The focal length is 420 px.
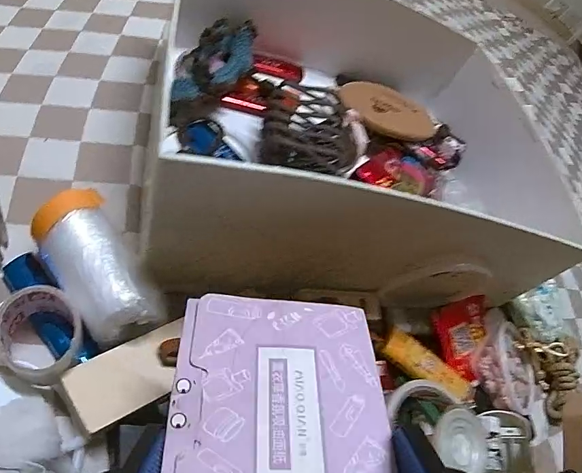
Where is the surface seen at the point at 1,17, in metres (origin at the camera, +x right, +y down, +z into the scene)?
(-0.279, -0.241, 0.302)

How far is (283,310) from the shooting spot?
0.142 m

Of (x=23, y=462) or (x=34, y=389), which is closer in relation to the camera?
(x=23, y=462)

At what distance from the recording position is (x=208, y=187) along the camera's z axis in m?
0.160

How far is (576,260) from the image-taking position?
0.268 metres

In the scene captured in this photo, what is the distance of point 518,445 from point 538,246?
142 mm

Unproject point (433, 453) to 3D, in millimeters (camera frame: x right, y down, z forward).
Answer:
(38, 54, 92)

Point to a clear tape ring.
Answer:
[37, 335]

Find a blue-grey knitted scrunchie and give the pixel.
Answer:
(214,57)

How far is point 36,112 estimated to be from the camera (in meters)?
0.268

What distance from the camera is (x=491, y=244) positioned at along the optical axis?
0.229 metres

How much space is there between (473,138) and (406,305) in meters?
0.221

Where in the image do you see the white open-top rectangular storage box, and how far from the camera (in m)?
(338,239), 0.207 m

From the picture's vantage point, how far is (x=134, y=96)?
0.314m

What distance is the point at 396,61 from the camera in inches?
16.21

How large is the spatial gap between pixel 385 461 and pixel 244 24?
1.135ft

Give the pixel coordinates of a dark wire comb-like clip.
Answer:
(306, 128)

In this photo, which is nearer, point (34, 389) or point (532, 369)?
point (34, 389)

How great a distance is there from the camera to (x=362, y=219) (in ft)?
0.635

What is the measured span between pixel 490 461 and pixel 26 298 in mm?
292

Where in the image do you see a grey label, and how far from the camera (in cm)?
(275,430), 10.5 cm

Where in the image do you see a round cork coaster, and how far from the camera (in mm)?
(385, 110), 380 mm
